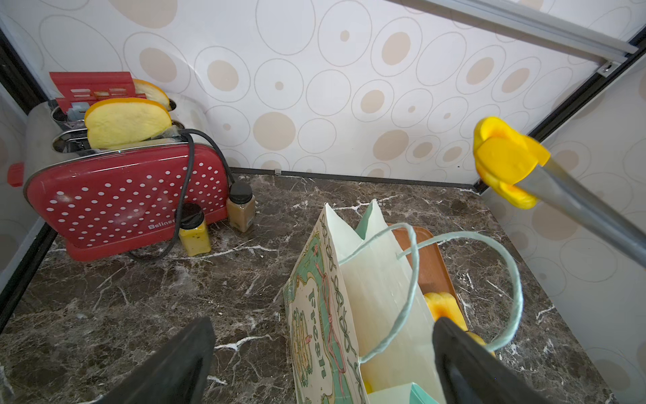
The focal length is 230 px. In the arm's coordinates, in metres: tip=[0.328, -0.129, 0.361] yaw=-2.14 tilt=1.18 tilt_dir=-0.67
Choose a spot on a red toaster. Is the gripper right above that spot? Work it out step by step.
Red toaster: pixel (121, 196)
Where the gripper would land: (265, 385)
Offset right in the image ≈ -0.247 m
Offset up in the image ≈ 0.197 m
Image right, in the arm's axes = (cos(yaw), sin(yaw)) = (cos(-2.14), sin(-2.14)) = (-0.539, -0.842)
Image up, in the arm's axes = (-sin(yaw), cos(yaw)) = (0.842, -0.539)
Move = offset right * image right + offset up * image up = -0.247 * (-0.539, -0.842) + 0.197 * (0.842, -0.539) = (0.299, 0.102) m
New position = tip + move = (0.328, -0.129) + (0.299, 0.102) = (0.627, -0.027) m
Distance to move = sqrt(0.299^2 + 0.102^2) = 0.316 m
Lined up (within 0.02 m)? 0.316 >= 0.02, so no
